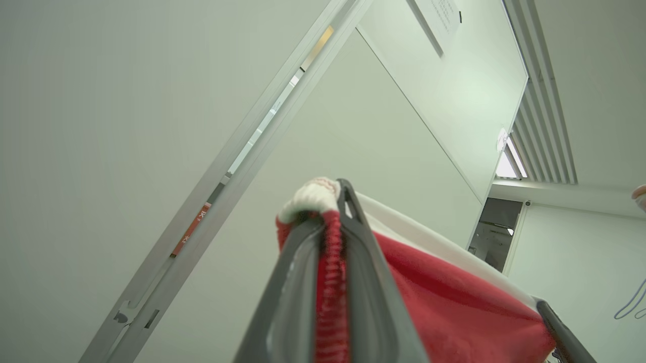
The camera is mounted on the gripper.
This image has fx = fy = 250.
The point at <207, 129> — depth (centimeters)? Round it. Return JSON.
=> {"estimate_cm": 44}
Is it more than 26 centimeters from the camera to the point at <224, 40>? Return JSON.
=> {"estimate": true}
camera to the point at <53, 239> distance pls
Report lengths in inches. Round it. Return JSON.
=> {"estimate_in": 13}
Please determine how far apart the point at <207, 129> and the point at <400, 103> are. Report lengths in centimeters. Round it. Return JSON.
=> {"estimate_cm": 52}
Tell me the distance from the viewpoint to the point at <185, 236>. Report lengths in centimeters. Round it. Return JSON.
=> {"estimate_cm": 44}
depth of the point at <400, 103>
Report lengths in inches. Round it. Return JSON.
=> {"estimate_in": 28}
